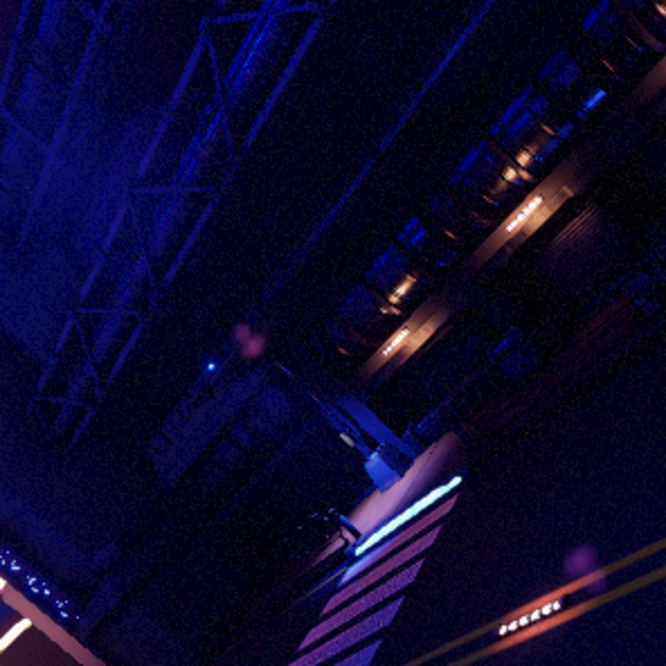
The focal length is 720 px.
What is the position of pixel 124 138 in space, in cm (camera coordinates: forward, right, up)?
(2550, -666, 612)

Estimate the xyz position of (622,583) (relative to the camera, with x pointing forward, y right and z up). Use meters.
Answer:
(7.11, 3.08, -2.67)

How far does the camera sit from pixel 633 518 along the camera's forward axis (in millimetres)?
8026

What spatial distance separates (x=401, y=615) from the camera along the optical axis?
11.9 meters

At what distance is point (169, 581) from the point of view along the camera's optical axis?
83.8 feet

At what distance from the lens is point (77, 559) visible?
25.3 meters

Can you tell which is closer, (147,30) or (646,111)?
(646,111)

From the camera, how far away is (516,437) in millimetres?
14734

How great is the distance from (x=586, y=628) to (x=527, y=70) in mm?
11943

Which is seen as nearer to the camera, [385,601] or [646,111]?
[385,601]

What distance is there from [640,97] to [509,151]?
2934 millimetres

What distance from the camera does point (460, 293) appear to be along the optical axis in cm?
1816

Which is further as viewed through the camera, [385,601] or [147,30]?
[147,30]

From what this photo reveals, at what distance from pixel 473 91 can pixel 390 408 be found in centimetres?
940

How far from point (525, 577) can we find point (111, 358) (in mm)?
17550

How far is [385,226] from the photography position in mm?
18302

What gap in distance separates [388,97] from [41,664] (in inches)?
2277

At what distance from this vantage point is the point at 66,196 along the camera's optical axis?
2771cm

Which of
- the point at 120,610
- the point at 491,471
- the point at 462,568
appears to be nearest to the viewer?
the point at 462,568

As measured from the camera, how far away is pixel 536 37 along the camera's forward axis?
1498 cm

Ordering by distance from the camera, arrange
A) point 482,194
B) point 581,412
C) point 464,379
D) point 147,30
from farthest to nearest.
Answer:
point 147,30 > point 464,379 > point 482,194 > point 581,412

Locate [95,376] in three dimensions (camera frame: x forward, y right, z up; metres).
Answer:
(23.81, -7.48, -1.58)

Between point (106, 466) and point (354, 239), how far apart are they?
14.9m
